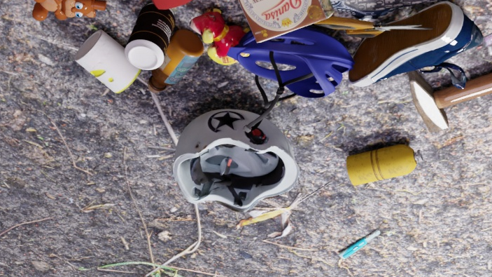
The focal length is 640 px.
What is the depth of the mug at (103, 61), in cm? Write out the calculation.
Edges: (84, 41), (133, 82)
Real size across the line of sight ≈ 12.8 cm
Apparent size = √((133 − 84)² + (82 − 41)²) = 64 px
Distance from the camera = focal length × real size ÷ apparent size = 640 × 12.8 ÷ 64 = 128.0 cm
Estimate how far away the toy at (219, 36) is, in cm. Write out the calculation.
Edges: (193, 18), (234, 63)
Real size across the line of sight ≈ 11.8 cm
Apparent size = √((234 − 193)² + (63 − 18)²) = 61 px
Distance from the camera = focal length × real size ÷ apparent size = 640 × 11.8 ÷ 61 = 123.8 cm
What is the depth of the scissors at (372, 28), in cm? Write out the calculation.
Edges: (324, 20), (424, 29)
Real size across the line of sight ≈ 17.5 cm
Apparent size = √((424 − 324)² + (29 − 20)²) = 100 px
Distance from the camera = focal length × real size ÷ apparent size = 640 × 17.5 ÷ 100 = 112.0 cm
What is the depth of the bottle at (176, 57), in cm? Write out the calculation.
Edges: (192, 31), (158, 92)
Real size across the line of sight ≈ 14.0 cm
Apparent size = √((192 − 158)² + (92 − 31)²) = 70 px
Distance from the camera = focal length × real size ÷ apparent size = 640 × 14.0 ÷ 70 = 128.0 cm
